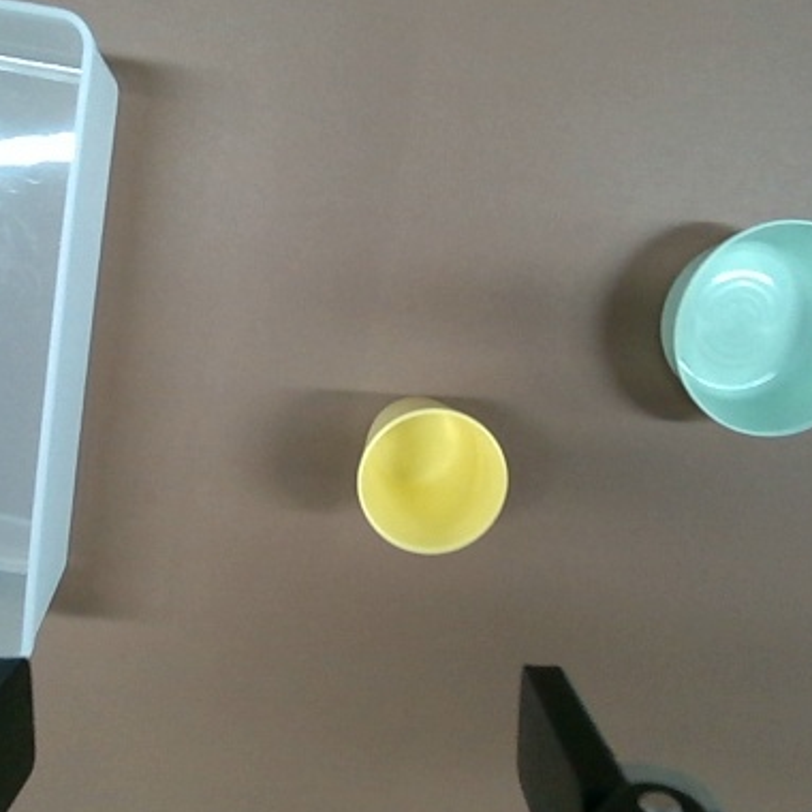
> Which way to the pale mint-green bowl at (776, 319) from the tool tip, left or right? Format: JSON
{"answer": "right"}
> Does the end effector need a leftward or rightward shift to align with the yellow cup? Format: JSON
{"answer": "right"}
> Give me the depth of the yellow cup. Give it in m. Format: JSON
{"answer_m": 0.504}
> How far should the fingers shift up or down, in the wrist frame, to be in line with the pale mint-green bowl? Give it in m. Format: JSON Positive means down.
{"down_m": -0.080}
